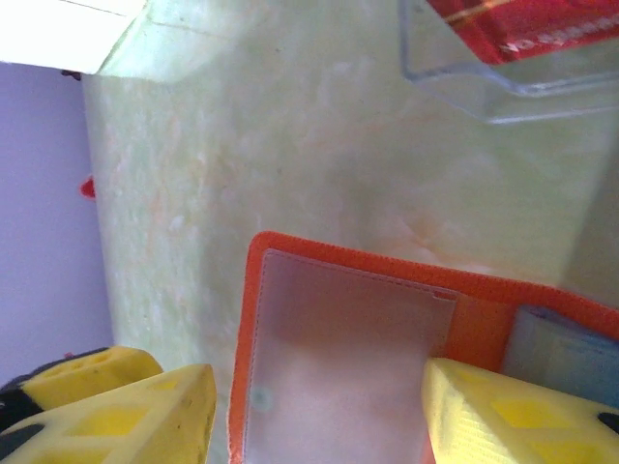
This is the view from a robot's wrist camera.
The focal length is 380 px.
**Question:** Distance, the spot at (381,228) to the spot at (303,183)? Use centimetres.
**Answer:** 4.2 centimetres

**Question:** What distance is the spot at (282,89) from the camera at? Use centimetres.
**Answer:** 15.0 centimetres

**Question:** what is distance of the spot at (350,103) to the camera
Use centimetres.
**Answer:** 12.2 centimetres

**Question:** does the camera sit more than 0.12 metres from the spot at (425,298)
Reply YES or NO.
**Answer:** NO

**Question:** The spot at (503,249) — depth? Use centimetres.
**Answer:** 9.0 centimetres

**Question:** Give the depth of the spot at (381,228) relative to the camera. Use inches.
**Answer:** 4.7 inches

